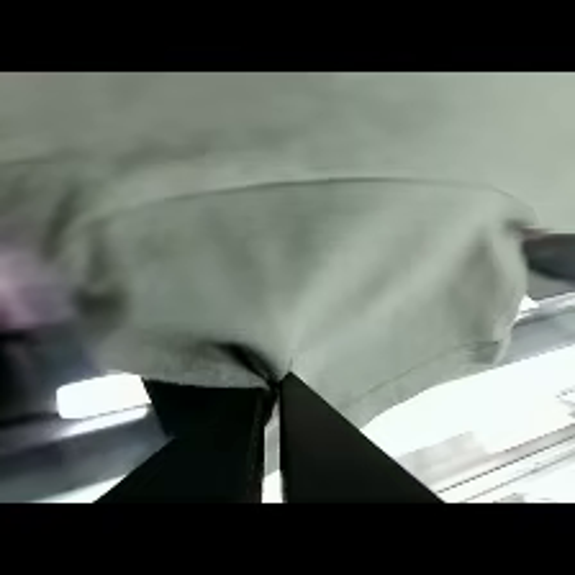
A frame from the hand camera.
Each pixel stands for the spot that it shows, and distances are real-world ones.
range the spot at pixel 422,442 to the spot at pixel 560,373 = 11 cm
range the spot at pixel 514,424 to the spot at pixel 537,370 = 4 cm
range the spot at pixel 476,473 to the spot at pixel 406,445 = 8 cm
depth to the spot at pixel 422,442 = 35 cm
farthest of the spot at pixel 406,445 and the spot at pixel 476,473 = the spot at pixel 476,473
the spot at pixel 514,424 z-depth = 38 cm
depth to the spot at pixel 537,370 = 37 cm
